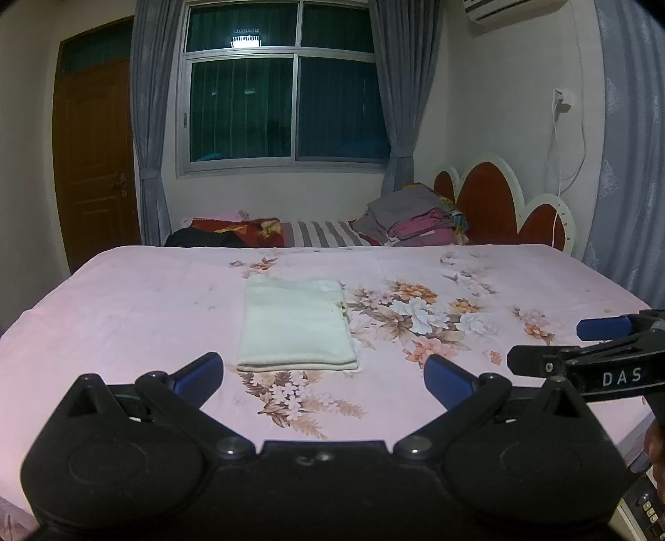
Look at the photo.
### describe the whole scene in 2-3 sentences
Black gripper parts with blue pads are in the foreground, over a bed with a pink floral cover and a folded pale cloth on it. Behind the bed are a window with grey curtains, piled bedding and a brown door on the left. A scalloped brown and cream headboard and part of an air conditioner are on the right.

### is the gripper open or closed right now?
Open

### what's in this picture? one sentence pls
A bedroom seen from a gripper-mounted camera, with a folded pale cloth lying on a pink floral bedspread.

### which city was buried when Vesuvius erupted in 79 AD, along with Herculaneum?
Pompeii was buried in that eruption.

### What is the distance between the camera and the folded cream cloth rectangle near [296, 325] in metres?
around 0.50 metres

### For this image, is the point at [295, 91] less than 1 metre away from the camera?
no

